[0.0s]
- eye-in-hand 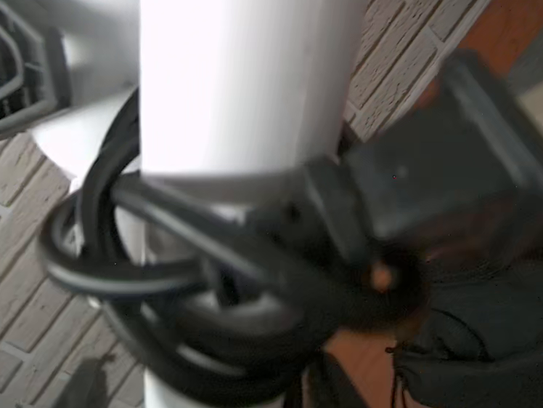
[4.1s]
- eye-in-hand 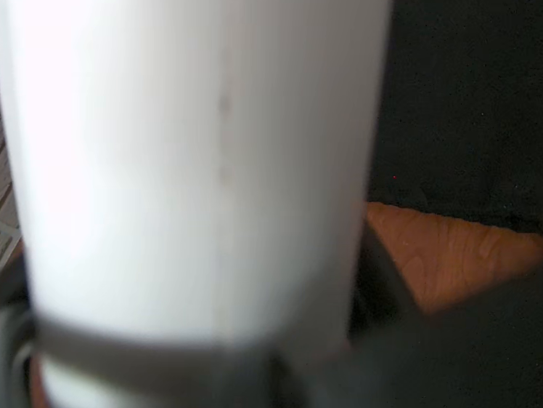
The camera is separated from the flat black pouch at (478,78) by 43.6 cm.
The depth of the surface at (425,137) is 43.2 cm.
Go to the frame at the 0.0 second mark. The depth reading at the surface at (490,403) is 40.6 cm.
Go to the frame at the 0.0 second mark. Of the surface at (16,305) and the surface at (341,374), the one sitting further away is the surface at (16,305).
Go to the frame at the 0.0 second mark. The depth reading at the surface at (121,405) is 74.5 cm.
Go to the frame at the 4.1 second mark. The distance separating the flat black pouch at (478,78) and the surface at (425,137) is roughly 6.8 cm.
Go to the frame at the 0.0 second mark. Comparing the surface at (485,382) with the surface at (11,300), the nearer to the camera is the surface at (485,382).
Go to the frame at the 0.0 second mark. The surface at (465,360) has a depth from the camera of 42.0 cm.
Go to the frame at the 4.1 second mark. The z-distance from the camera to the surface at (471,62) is 44.5 cm.
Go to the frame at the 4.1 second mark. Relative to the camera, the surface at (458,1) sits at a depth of 47.8 cm.
